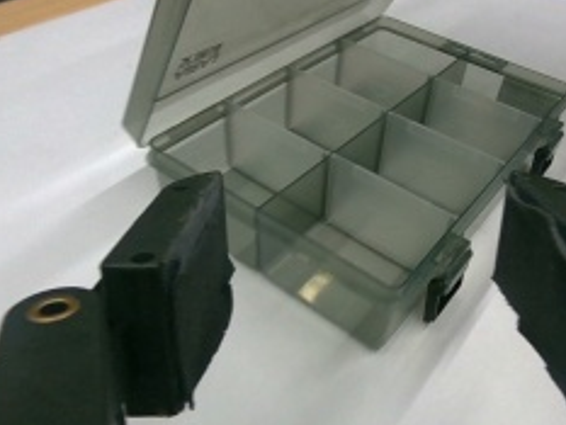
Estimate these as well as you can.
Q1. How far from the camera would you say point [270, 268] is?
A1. Looks like 0.226 m.

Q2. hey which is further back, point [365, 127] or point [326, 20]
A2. My answer is point [326, 20].

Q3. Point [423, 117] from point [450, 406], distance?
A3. It's about 0.167 m.

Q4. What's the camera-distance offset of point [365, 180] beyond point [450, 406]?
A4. Point [365, 180] is farther by 0.038 m.

